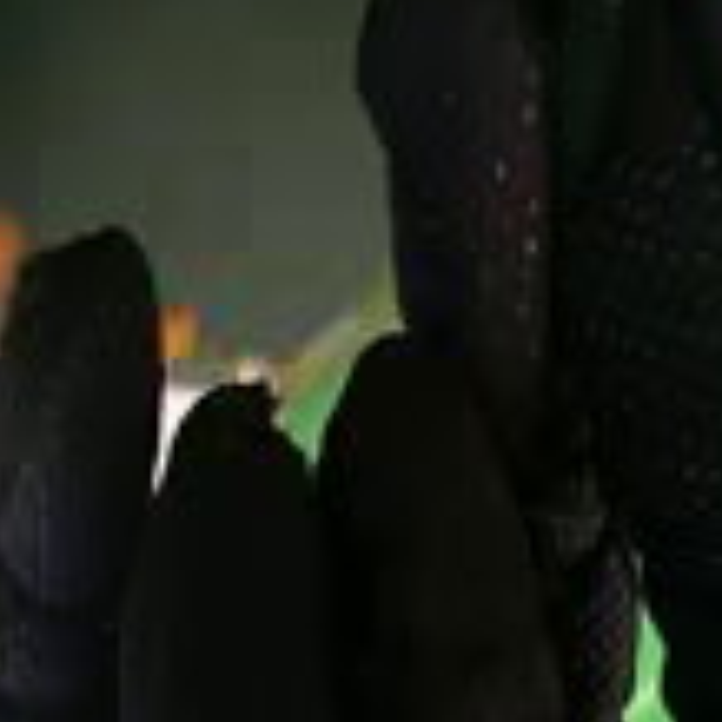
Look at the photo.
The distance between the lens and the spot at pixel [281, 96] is 16.4 centimetres.
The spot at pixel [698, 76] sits 6.8 centimetres from the camera.
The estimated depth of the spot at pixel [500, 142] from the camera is 7.3 centimetres.
